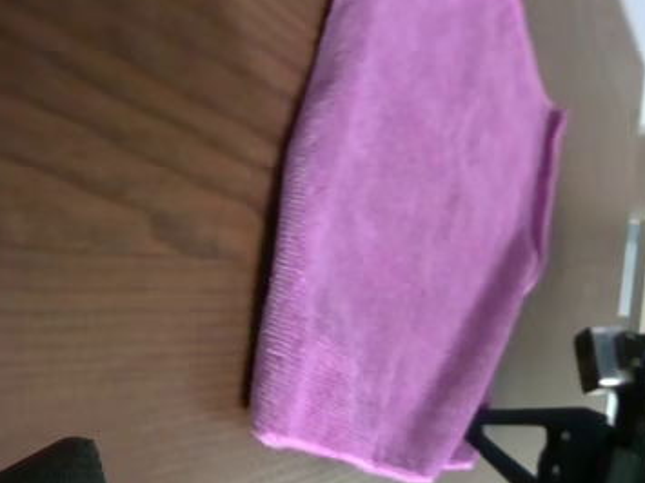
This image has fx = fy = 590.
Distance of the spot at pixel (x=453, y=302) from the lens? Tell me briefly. Approximately 13.7 inches.
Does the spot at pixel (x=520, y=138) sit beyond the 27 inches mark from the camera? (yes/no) no
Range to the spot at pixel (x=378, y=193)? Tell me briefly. Depth: 10.8 inches.
